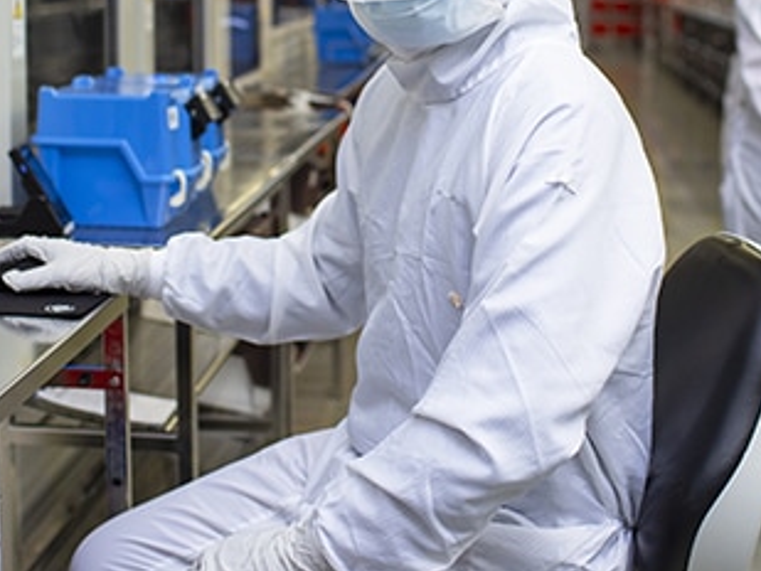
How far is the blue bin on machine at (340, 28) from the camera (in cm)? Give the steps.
Edge pixels: (338, 0), (339, 65)
Physical size ≈ 30.1 cm
Size in pixels = √((339 − 338)² + (65 − 0)²) = 65 px
Focal length ≈ 1420 px
Depth = focal length × physical size ÷ size in pixels = 1420 × 30.1 ÷ 65 = 657.6 cm
